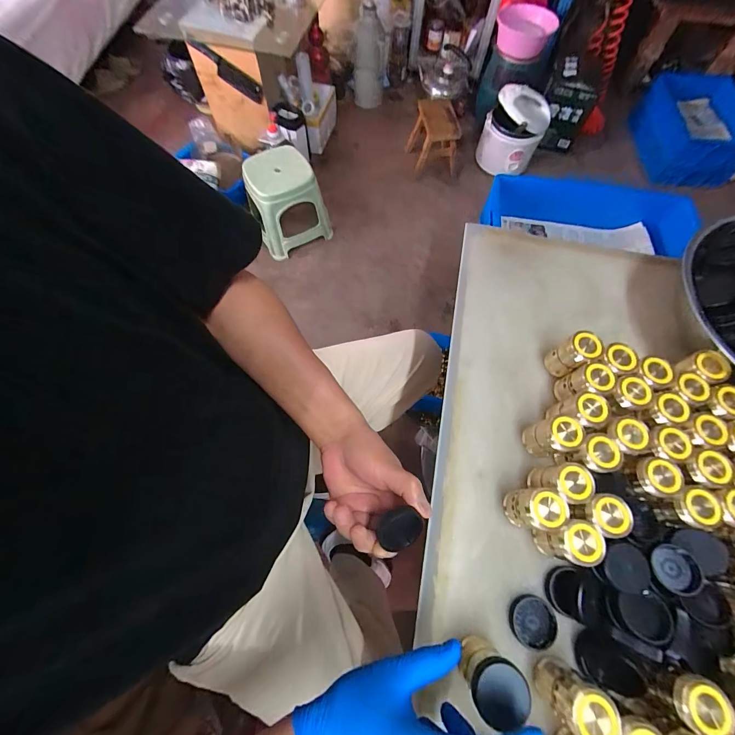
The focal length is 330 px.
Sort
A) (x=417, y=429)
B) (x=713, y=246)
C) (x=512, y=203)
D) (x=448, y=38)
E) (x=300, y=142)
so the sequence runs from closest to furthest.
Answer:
(x=713, y=246) < (x=512, y=203) < (x=417, y=429) < (x=300, y=142) < (x=448, y=38)

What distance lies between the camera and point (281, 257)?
142.7 cm

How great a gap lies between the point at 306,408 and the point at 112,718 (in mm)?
372

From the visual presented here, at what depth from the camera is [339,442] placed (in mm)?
349

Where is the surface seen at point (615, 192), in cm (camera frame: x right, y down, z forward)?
(62.7, -44.3, 83.4)

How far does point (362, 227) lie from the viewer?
154.9 cm

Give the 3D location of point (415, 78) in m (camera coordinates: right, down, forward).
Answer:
(0.275, -1.663, 1.894)

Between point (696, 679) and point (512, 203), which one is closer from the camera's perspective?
point (696, 679)

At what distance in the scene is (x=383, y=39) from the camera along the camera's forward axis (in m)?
1.551

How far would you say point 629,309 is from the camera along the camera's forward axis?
0.461 m

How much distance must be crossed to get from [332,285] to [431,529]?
1.193 metres

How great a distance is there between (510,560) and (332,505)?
0.211 meters

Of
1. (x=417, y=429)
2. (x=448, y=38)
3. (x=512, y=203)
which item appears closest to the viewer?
(x=512, y=203)

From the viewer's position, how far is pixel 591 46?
1.578 m

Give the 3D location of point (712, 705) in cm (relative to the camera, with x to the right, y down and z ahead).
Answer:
(27.3, 26.8, 26.1)

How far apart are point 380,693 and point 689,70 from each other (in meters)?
2.787

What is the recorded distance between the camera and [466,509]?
375 millimetres

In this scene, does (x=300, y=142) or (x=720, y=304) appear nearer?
(x=720, y=304)

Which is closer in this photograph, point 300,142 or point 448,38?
point 300,142

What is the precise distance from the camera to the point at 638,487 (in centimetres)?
34.8

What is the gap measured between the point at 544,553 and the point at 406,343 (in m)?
0.396

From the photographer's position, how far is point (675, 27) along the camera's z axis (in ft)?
4.999

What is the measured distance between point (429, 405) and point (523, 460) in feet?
1.887
